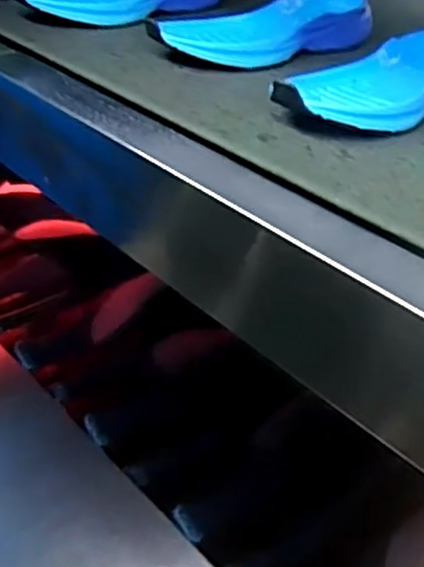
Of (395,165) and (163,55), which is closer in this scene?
(395,165)

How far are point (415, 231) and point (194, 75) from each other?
0.318 metres

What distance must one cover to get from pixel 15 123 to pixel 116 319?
0.403 meters

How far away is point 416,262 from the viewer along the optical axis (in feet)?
1.189

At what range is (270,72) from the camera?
652 millimetres

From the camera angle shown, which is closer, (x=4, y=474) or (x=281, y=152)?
(x=281, y=152)

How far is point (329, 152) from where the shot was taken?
1.621 ft

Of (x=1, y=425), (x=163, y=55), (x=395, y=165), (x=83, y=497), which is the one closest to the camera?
(x=395, y=165)

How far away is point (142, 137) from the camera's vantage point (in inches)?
19.84

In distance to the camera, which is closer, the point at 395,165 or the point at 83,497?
the point at 395,165

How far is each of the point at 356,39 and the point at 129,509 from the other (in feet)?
1.727

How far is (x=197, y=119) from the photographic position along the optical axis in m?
0.541

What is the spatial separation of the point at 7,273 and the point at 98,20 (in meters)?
0.541

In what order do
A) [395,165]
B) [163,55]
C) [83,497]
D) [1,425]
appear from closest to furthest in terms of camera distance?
1. [395,165]
2. [163,55]
3. [83,497]
4. [1,425]

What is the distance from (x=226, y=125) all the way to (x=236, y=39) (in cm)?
16.4

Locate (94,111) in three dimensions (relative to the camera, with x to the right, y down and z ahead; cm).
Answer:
(-8.5, -12.8, 54.7)

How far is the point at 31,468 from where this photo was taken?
0.777 meters

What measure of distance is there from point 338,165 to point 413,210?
0.241 ft

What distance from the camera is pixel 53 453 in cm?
79.4

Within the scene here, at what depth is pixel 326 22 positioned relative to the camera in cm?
68.6

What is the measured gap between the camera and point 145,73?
24.84 inches

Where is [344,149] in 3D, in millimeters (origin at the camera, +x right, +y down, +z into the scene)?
(96, -96, 500)

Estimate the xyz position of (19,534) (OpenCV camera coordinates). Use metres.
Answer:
(-0.183, 0.243, 0.708)
